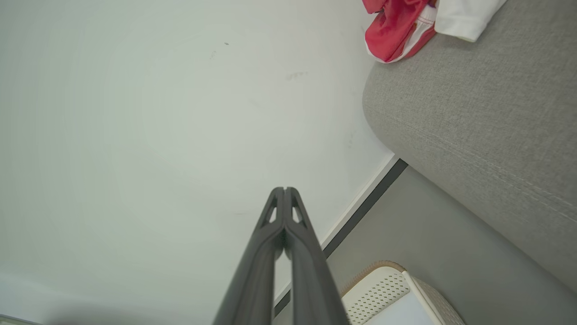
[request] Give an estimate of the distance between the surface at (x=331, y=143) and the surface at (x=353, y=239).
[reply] It comes to 14.1 inches.
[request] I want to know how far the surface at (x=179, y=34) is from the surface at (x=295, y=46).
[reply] That's roughly 10.0 inches.
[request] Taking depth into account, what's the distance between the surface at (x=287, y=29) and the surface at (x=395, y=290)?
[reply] Roughly 24.5 inches.
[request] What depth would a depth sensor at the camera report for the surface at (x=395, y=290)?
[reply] Looks like 18.7 inches.
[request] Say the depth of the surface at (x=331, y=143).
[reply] Depth: 24.2 inches.
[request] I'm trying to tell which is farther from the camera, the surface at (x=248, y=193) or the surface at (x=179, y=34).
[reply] The surface at (x=248, y=193), by depth.
